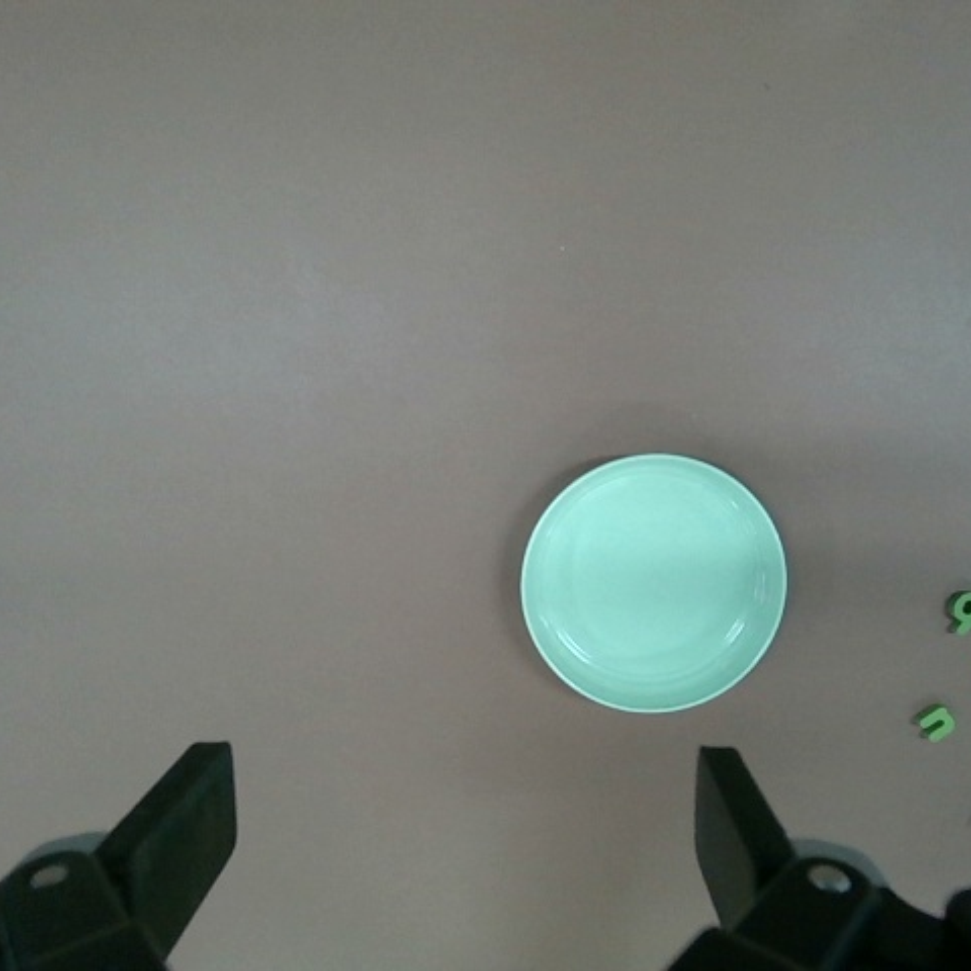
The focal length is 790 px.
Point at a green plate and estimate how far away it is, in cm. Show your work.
Pixel: (654, 571)
Edges: (522, 583), (785, 583)
Span in pixels = 785 - 522 = 263 px
Actual span ≈ 19.9 cm
Distance = focal length · actual span / span in pixels = 790 · 19.9 / 263 = 59.8 cm
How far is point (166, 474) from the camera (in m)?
0.604
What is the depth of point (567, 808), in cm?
64.3
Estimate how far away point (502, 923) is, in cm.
65.7
